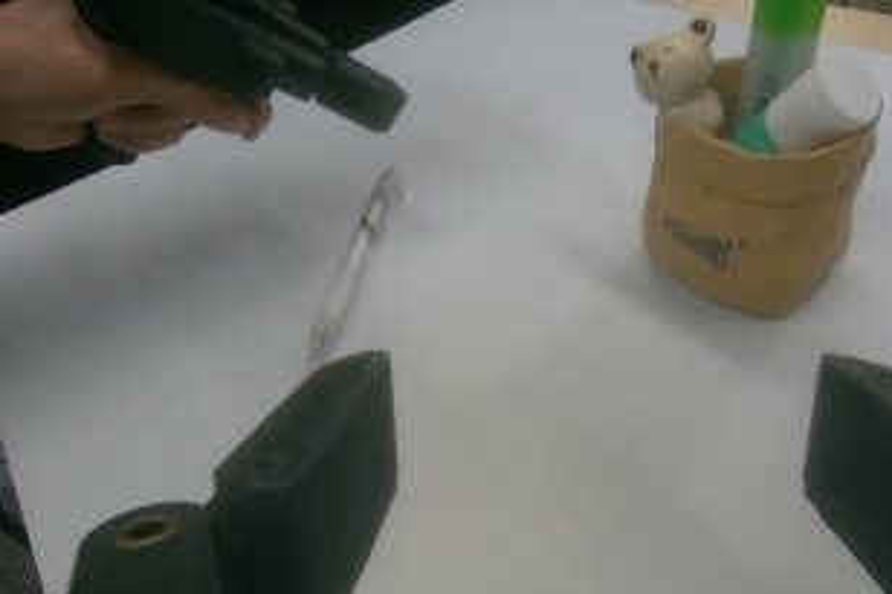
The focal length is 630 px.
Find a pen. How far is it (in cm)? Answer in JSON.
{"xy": [389, 189], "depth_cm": 35.8}
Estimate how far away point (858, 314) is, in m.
0.25
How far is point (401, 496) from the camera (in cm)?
23.0
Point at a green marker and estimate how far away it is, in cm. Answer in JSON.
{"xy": [786, 33], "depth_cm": 22.2}
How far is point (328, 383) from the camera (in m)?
0.09
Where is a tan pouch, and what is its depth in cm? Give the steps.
Position in the image: (745, 212)
Opposite edges: (644, 218), (850, 218)
Size in the image = 850 - 644 = 206 px
Physical size ≈ 7.9 cm
Distance = focal length * physical size / size in the image = 630 * 7.9 / 206 = 24.2 cm
